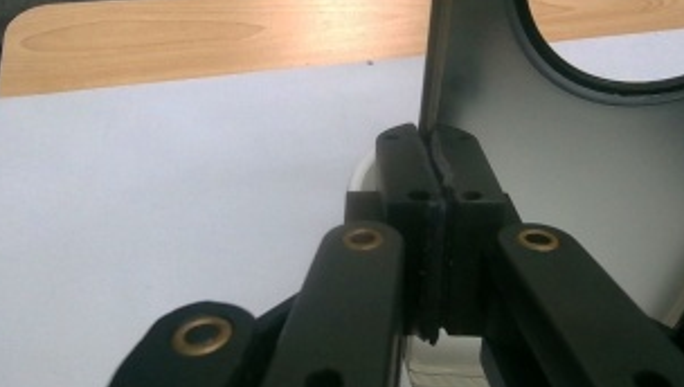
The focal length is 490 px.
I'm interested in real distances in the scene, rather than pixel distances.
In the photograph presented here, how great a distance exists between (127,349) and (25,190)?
0.090m

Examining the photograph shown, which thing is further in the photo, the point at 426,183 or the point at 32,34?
the point at 32,34

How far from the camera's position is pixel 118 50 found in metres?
0.308

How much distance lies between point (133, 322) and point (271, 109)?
121 millimetres

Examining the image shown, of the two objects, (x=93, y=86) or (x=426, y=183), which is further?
(x=93, y=86)

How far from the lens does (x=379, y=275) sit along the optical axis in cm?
7.1

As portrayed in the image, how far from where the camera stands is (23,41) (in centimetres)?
30.8

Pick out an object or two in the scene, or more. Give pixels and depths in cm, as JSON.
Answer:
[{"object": "case", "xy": [633, 151], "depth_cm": 12.4}]

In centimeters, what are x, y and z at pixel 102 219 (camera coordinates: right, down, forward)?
(-10.2, 1.1, 21.9)

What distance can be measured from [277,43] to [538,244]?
0.272 metres

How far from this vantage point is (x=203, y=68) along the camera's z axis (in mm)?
303

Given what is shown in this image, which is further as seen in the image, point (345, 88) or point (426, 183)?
point (345, 88)

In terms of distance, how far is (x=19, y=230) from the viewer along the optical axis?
0.215 metres

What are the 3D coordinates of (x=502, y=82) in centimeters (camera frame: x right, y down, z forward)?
(3.8, -2.6, 11.2)

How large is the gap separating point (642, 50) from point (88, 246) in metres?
0.333

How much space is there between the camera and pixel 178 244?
214 millimetres

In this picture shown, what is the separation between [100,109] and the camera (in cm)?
25.4

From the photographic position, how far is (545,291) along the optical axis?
6.4cm
